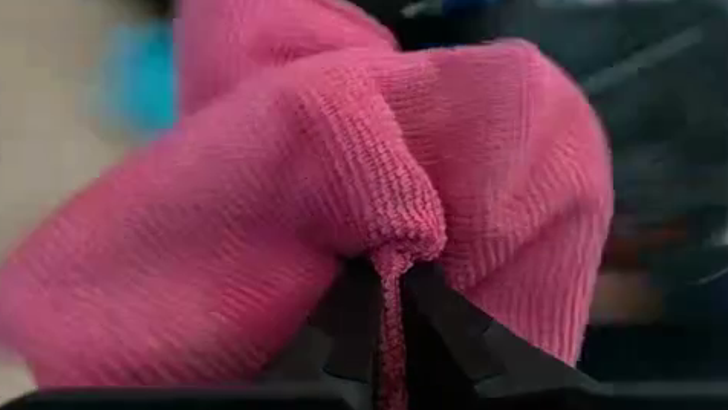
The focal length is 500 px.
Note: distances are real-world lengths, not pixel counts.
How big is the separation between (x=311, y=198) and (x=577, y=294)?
0.056m

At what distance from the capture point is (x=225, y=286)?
0.085 metres

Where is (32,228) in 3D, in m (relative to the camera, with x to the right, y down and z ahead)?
(-0.196, 0.014, 0.284)

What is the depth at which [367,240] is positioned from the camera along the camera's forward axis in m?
0.089

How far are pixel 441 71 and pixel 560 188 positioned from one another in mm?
35

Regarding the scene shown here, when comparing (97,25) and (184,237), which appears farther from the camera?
(97,25)

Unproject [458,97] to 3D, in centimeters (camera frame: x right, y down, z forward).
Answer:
(2.0, -2.3, 10.6)

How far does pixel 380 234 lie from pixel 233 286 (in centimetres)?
2.7

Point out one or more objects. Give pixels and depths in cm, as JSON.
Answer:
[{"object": "microfiber cloth", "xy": [360, 211], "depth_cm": 8.7}]

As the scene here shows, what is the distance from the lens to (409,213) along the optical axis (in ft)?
0.291

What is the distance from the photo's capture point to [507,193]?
0.328ft

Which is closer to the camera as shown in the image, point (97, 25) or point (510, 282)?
point (510, 282)

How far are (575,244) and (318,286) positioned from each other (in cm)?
5.2

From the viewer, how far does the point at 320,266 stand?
0.302ft

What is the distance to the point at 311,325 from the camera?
0.071 meters

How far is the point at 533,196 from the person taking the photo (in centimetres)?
10.1

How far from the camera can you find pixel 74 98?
34.9cm
